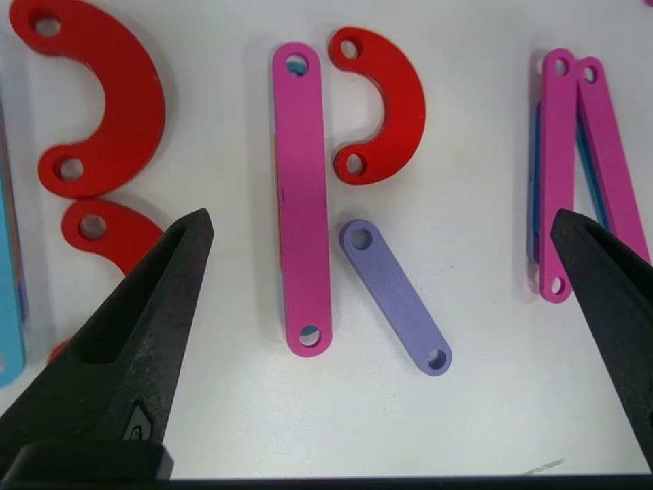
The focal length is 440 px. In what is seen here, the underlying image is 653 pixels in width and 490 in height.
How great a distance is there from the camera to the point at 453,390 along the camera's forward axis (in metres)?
0.223

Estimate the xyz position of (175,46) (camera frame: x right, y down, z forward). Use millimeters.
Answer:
(-60, -79, 177)

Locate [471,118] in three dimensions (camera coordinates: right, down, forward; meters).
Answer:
(0.073, -0.064, 0.216)

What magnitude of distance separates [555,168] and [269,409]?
185mm

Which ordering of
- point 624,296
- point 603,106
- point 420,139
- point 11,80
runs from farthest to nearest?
point 603,106, point 420,139, point 11,80, point 624,296

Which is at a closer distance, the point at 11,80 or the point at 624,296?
the point at 624,296

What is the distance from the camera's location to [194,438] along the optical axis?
188 millimetres

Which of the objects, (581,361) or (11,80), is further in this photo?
(581,361)

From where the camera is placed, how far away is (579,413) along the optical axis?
248 mm

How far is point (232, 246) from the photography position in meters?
0.188

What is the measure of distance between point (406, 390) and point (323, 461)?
0.051 metres

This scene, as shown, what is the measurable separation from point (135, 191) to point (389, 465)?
172 millimetres

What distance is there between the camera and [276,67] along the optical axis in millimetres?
178

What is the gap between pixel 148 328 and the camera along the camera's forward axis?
0.272 ft

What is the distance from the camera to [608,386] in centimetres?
25.3

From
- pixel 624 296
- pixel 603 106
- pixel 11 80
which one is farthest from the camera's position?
pixel 603 106

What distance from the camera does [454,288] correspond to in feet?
0.721

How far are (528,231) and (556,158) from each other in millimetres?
41

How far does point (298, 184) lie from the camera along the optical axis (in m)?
0.183

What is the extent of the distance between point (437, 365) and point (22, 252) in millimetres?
183

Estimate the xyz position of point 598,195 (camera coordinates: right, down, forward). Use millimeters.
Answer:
(155, -28, 240)

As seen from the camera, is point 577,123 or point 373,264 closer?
point 373,264

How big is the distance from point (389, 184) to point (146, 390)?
0.491 ft
